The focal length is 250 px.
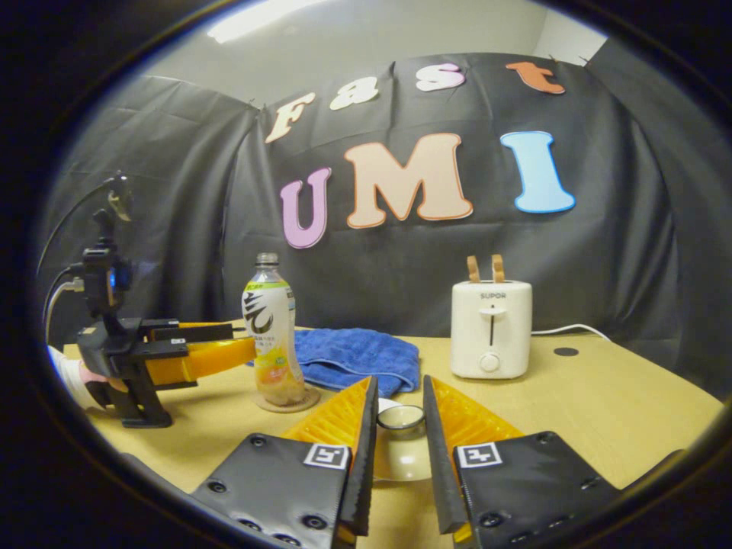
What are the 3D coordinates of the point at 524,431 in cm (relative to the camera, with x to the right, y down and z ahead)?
(15.8, 19.0, 16.7)

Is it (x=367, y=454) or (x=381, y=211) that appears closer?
(x=367, y=454)

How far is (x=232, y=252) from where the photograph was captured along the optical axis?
0.947 meters

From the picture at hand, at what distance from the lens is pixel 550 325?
0.486 metres

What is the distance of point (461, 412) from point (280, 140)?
1.254 metres

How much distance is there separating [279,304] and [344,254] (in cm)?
52.4

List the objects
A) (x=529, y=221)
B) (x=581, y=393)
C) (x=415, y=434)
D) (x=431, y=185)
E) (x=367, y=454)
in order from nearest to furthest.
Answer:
(x=367, y=454), (x=415, y=434), (x=581, y=393), (x=529, y=221), (x=431, y=185)

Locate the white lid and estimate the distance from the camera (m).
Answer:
(402,457), 0.091 m

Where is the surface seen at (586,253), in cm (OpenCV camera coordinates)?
(53.2, -6.4, 41.9)

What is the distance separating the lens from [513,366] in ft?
0.958

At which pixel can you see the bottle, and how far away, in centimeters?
(269,327), 26.0 centimeters

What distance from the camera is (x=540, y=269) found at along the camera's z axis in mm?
497

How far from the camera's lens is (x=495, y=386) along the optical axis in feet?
0.965

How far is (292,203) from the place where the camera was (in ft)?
2.844

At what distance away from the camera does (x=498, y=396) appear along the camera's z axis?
0.260m

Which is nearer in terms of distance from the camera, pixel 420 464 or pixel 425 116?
pixel 420 464

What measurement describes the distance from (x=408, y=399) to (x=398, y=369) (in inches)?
2.28

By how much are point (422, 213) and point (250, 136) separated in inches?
42.67

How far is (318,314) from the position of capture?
832 millimetres
